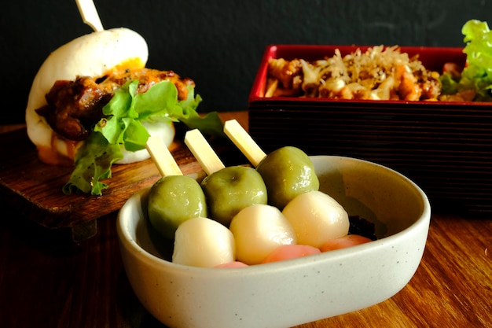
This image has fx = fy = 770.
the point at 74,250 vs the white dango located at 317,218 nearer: The white dango located at 317,218.
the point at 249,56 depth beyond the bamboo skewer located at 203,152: 250 millimeters.
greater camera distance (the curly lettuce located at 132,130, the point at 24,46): The point at 24,46.
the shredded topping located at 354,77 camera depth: 506 millimeters.
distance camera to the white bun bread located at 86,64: 484 millimeters.
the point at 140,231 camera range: 374 millimeters.
